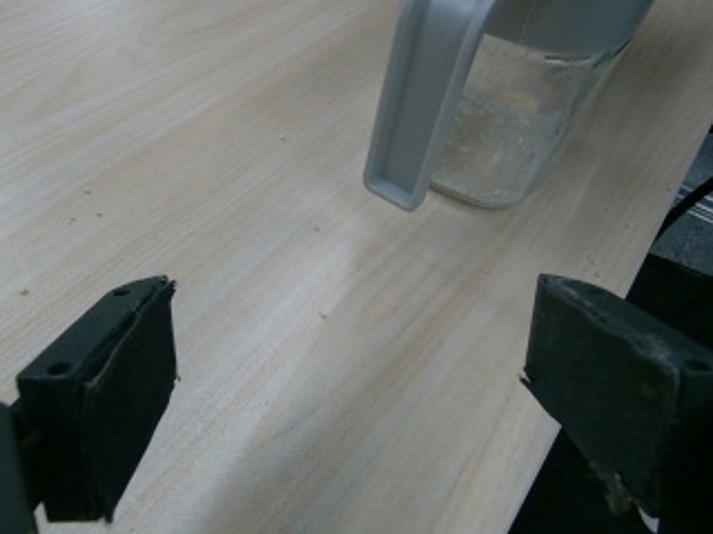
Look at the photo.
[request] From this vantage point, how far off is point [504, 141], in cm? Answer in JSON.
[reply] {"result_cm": 17.7}
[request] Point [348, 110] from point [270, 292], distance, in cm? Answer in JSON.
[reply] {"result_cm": 11.0}
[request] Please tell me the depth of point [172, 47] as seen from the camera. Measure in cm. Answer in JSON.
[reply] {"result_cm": 24.9}
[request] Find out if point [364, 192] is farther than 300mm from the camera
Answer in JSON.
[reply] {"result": false}
